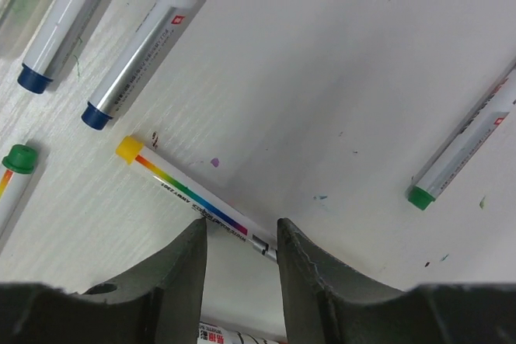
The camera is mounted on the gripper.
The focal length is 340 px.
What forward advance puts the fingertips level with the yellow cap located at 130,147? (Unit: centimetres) 1.5 cm or so.
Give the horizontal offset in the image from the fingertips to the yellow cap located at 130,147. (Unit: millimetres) Probably 43 mm to the left.
